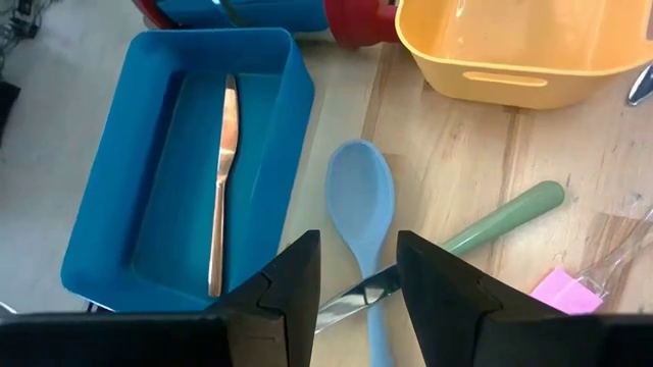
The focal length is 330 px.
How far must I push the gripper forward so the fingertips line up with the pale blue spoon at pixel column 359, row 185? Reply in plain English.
159 mm from the fingertips.

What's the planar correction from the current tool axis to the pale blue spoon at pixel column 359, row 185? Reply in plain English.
It's 14 mm right and 36 mm down.

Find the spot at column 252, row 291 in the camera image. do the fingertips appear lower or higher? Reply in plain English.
In the camera image, the fingertips appear higher than the spot at column 252, row 291.

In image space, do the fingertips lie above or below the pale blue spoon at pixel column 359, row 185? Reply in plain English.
In the picture, the fingertips are below the pale blue spoon at pixel column 359, row 185.

